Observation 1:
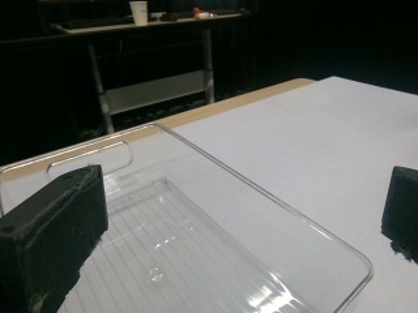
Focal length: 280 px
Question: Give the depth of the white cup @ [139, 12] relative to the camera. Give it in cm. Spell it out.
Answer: One hundred twenty-five centimetres.

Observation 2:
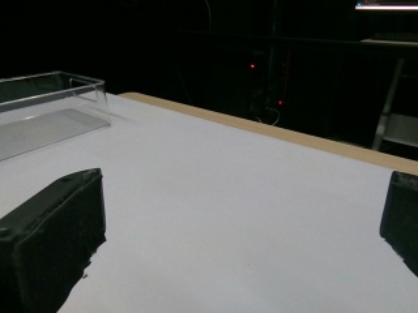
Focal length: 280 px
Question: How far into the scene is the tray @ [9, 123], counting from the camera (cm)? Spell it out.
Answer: Thirty-seven centimetres.

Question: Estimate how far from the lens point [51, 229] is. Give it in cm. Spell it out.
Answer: Seven centimetres.

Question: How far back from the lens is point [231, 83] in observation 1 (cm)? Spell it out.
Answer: Two hundred forty-two centimetres.

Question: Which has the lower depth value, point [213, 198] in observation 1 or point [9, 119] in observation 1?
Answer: Point [213, 198] in observation 1.

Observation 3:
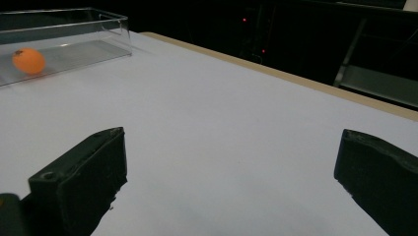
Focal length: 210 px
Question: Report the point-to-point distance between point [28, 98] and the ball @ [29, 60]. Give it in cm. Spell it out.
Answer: Seven centimetres.

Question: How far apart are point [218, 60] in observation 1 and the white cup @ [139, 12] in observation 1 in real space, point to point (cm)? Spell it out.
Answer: One hundred seven centimetres.

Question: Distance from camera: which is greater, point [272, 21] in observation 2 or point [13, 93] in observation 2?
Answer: Point [272, 21] in observation 2.

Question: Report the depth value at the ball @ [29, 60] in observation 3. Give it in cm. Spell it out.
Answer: Thirty-three centimetres.

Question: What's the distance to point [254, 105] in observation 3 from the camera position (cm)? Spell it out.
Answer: Thirty-two centimetres.

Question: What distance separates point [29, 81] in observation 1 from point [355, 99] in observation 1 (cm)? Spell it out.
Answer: One hundred twenty-eight centimetres.

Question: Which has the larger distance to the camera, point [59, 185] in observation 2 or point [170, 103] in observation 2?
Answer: Point [170, 103] in observation 2.

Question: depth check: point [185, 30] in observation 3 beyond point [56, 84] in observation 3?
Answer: Yes.

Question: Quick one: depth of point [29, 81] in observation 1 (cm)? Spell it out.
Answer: One hundred twenty-three centimetres.

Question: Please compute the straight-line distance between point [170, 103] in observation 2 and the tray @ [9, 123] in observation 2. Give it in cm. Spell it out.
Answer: Thirty-three centimetres.

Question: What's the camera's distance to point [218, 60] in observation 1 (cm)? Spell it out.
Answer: Two hundred twenty-four centimetres.

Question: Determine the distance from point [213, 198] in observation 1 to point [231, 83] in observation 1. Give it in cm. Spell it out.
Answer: Two hundred twenty-two centimetres.

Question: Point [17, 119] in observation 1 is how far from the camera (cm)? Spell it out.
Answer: One hundred twenty-eight centimetres.

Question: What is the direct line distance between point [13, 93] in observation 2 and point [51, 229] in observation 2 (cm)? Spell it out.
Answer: Fifty-four centimetres.

